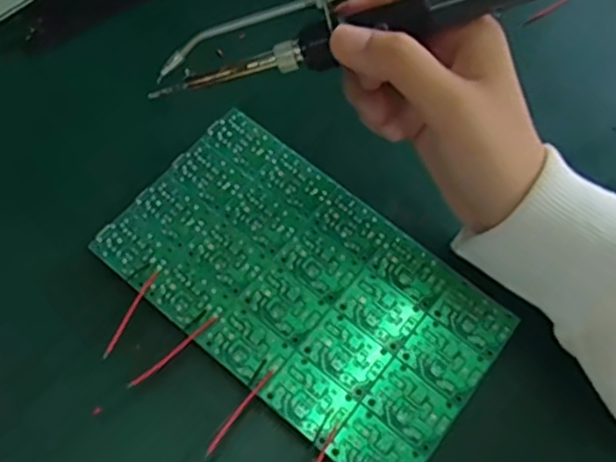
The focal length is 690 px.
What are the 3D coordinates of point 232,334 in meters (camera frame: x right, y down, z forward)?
(-0.034, 0.045, 0.310)

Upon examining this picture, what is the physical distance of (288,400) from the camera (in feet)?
0.982

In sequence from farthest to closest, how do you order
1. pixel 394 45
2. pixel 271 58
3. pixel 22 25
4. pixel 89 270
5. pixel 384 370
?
1. pixel 22 25
2. pixel 89 270
3. pixel 384 370
4. pixel 271 58
5. pixel 394 45

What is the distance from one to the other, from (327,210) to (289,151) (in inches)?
1.49

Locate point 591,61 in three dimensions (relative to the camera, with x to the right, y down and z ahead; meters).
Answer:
(0.203, -0.122, 0.496)

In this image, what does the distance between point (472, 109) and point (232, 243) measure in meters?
0.130

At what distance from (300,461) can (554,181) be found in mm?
158

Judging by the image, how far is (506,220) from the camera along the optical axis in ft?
0.931

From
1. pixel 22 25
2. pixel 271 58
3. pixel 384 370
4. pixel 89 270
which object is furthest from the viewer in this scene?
pixel 22 25

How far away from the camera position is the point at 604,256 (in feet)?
0.902

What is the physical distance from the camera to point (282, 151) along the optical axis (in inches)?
13.78

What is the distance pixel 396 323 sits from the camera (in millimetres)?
317

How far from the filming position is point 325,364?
1.006ft

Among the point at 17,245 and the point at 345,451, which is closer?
the point at 345,451

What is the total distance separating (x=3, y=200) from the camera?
0.353m

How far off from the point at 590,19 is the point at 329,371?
31.3cm

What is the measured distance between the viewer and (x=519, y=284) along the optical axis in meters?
0.306

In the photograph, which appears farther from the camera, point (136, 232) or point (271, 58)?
point (136, 232)

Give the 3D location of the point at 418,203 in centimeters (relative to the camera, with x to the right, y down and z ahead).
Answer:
(5.7, -1.4, 35.8)

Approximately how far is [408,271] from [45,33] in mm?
245

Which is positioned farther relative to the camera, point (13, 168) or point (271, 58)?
point (13, 168)

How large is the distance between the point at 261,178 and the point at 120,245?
0.075m

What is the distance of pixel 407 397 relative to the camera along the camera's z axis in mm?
304
